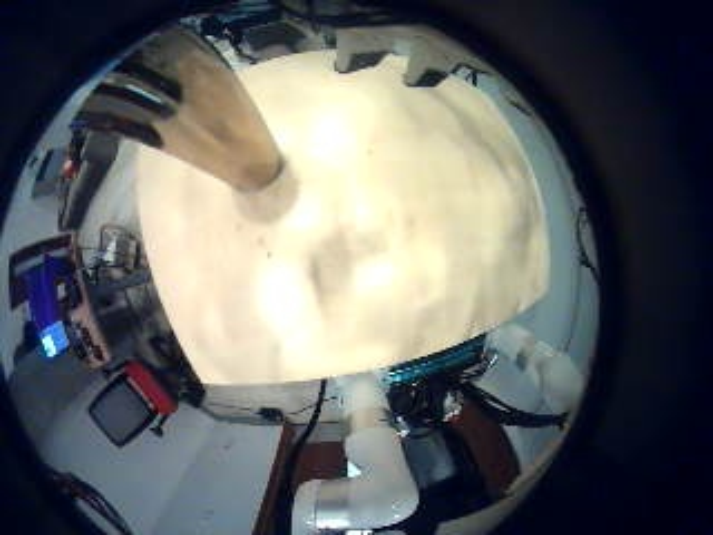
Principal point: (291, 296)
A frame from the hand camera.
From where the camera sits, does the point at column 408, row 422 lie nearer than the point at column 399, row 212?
no
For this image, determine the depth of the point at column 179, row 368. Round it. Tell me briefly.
1.33m, roughly.
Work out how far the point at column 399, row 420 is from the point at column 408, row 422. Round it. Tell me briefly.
0.06m or so.
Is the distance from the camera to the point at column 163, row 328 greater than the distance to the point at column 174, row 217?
yes
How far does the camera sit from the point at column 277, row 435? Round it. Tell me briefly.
Somewhere near 1.24m.
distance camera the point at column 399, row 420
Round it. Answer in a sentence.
The depth is 0.44m.
